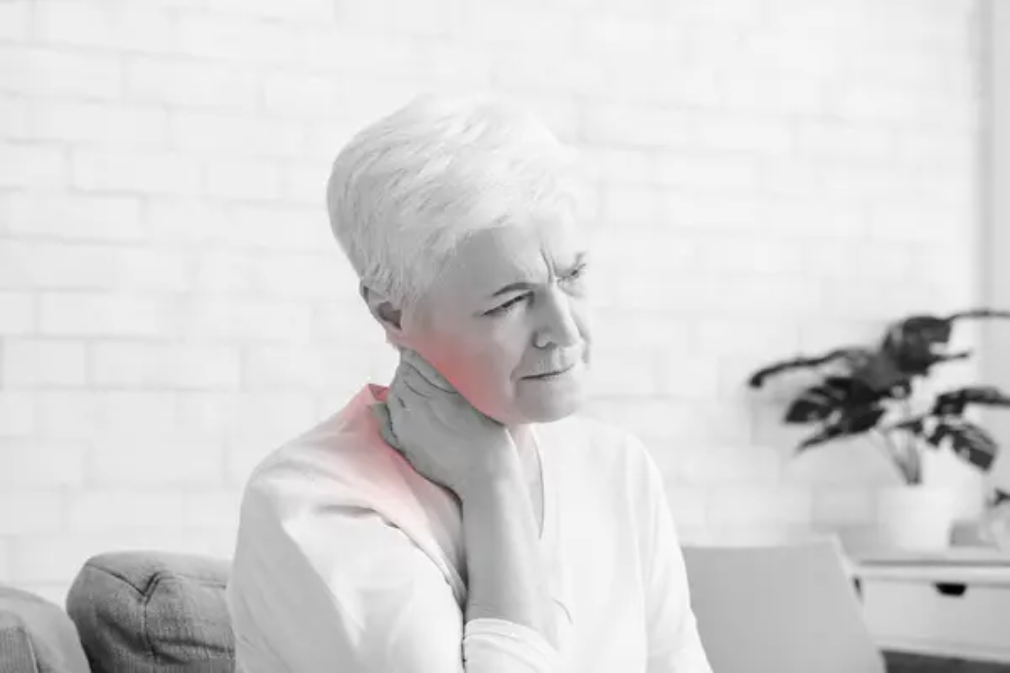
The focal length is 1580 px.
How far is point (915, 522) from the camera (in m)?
4.11
